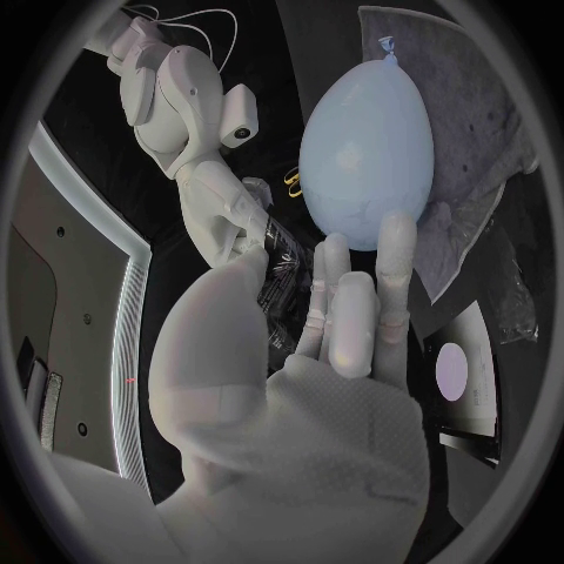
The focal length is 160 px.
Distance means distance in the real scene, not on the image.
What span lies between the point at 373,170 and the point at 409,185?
0.04m

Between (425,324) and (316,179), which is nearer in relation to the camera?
(316,179)

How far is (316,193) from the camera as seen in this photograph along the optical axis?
16.2 centimetres

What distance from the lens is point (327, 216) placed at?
0.17 meters

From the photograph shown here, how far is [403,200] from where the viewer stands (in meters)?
0.12

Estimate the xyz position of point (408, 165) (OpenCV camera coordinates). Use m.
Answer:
(0.115, -0.087, 0.104)

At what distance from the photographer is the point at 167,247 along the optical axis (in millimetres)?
1082

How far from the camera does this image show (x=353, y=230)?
16.5 cm

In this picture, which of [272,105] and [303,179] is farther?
[272,105]

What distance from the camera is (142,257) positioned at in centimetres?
104.7

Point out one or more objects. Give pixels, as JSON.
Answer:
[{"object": "clear packet", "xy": [280, 264]}]

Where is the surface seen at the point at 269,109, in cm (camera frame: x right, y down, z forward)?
(-8.1, -81.6, 72.2)

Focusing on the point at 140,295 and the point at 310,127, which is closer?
the point at 310,127

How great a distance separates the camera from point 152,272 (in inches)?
41.81

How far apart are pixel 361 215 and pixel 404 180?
53 mm

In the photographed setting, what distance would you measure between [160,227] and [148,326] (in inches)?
26.50

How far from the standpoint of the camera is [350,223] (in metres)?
0.16

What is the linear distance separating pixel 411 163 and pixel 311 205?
116 mm
